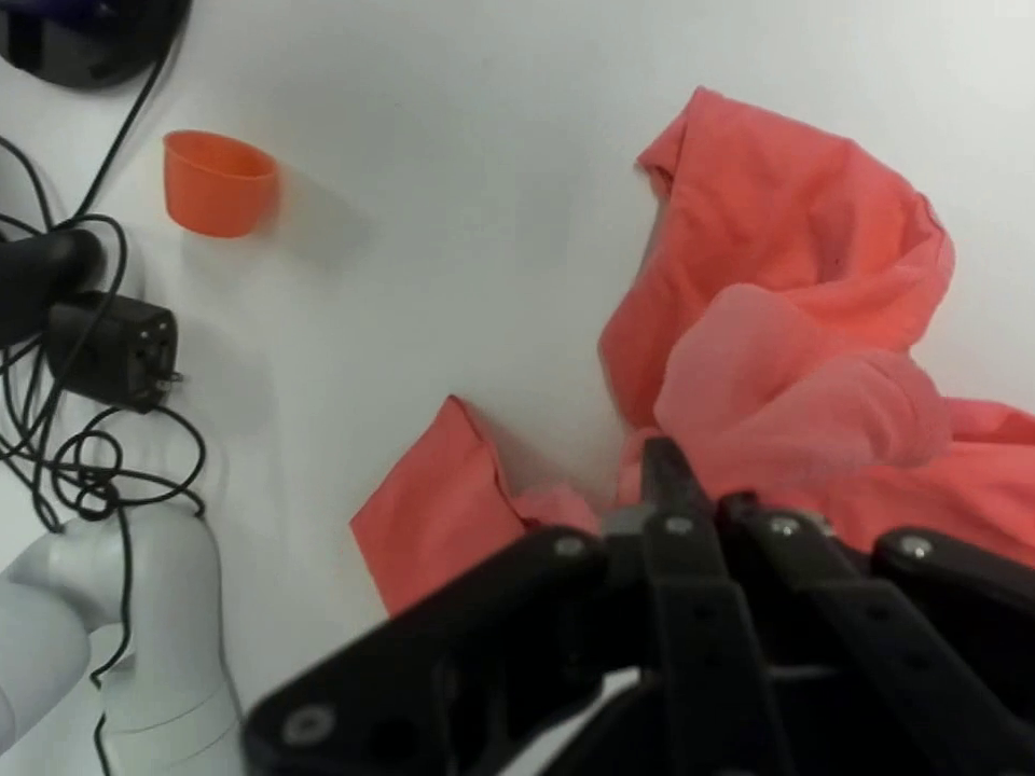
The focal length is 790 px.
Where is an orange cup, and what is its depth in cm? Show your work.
Position in the image: (219, 189)
Opposite edges: (163, 184), (281, 184)
Apparent span = 281 - 163 = 118 px
True span ≈ 6.2 cm
Distance = focal length * true span / apparent span = 790 * 6.2 / 118 = 41.5 cm
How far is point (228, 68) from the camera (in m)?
0.450
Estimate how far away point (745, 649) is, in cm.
9.1
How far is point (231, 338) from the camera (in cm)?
49.1
